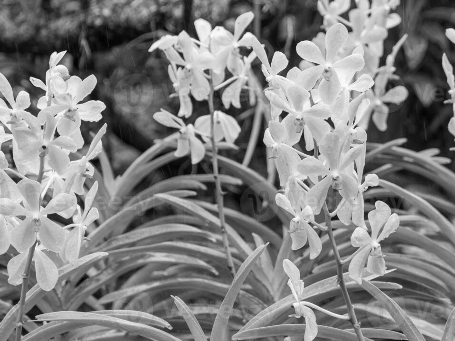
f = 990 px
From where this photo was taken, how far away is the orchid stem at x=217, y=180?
~94.4 cm
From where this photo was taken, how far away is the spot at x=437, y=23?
~172.8 cm
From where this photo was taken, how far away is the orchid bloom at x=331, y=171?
~74.2 cm
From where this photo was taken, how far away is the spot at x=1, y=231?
~76.6 cm
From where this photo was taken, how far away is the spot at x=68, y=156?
~76.0 cm
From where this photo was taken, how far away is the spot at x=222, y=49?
~92.3 cm
